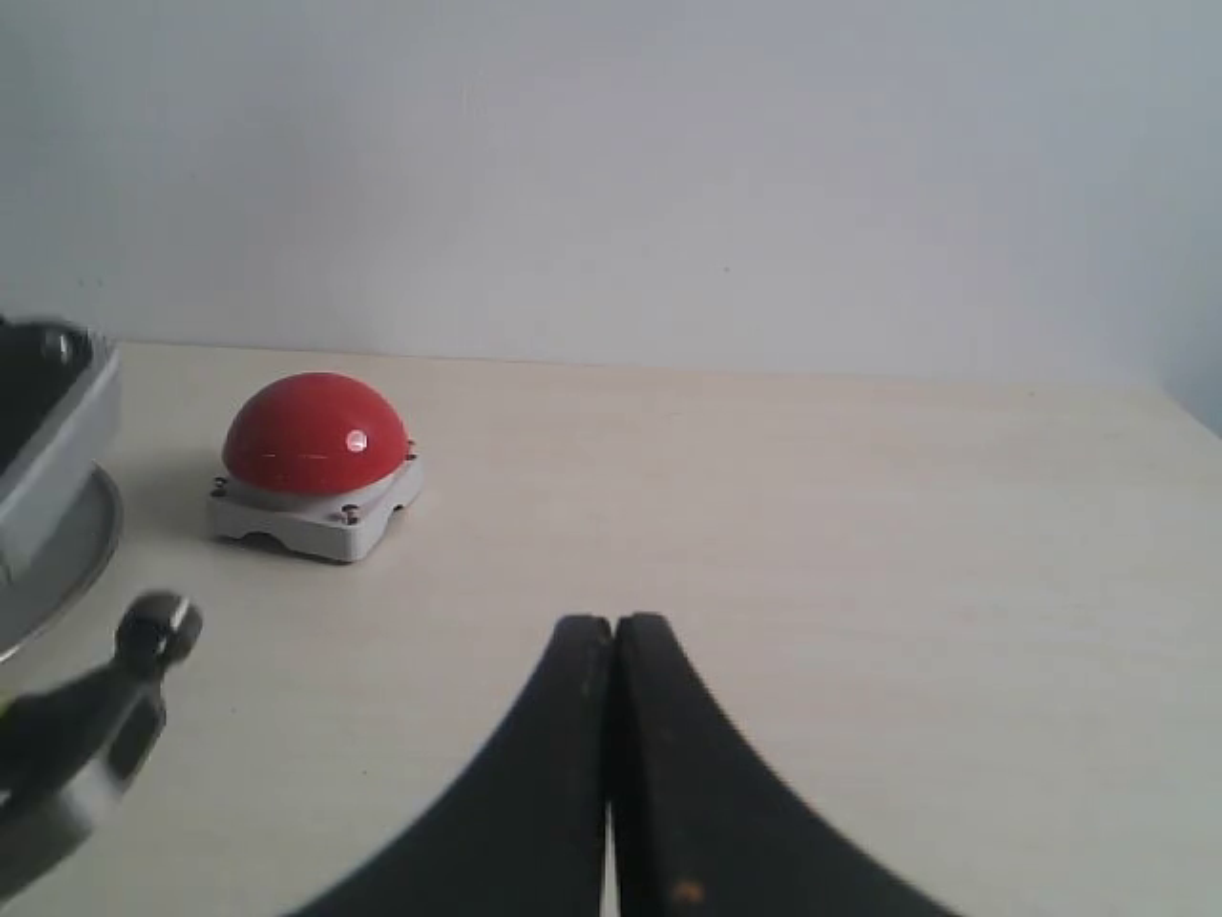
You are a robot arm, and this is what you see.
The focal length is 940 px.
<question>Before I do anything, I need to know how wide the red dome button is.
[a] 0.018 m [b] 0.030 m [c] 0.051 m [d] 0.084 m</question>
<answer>d</answer>
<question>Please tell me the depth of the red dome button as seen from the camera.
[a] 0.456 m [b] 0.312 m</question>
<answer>a</answer>
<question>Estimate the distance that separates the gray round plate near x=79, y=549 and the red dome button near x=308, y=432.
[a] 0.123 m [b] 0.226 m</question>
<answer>a</answer>
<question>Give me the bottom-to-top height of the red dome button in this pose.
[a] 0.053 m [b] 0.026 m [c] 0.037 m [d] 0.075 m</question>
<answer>d</answer>
